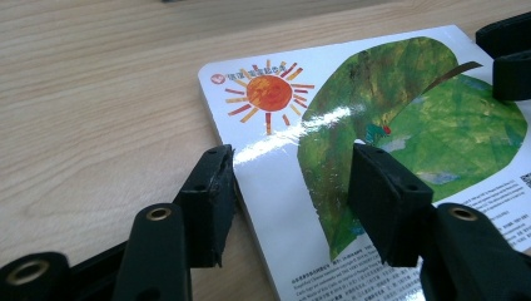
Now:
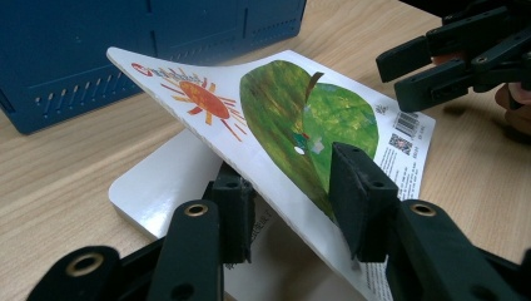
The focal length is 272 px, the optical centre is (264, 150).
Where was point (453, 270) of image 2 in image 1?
on the gripper
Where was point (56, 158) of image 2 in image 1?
[186, 25]
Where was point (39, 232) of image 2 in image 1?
[172, 75]
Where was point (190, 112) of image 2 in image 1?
moved
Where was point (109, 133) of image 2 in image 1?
[229, 16]
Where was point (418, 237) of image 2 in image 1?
on the gripper
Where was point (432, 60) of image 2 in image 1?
out of view
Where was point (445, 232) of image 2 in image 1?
on the gripper
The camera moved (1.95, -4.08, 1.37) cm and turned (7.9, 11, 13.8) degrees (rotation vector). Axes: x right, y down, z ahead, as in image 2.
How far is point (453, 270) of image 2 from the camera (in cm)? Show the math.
Match in image 1: it moves with the camera, so can't triangulate
Depth by eye ≈ 4.8 cm
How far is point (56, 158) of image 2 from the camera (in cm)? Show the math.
Match in image 1: (186, 25)
Lens distortion: small
Without the rotation = (186, 25) rotated by (-7.9, -11, -13.8) degrees = (106, 88)
Disparity in y = 88 - 158 = -70 px
Pixels from centre = 88 - 150 = -62 px
Depth = (focal length · move down - pixels from centre · move ahead) / disparity = (272 · (-4.08) - (-62) · 1.37) / (-70) = (-1109.76 - (-84.94)) / (-70) = -1024.82 / (-70) = 14.6 cm
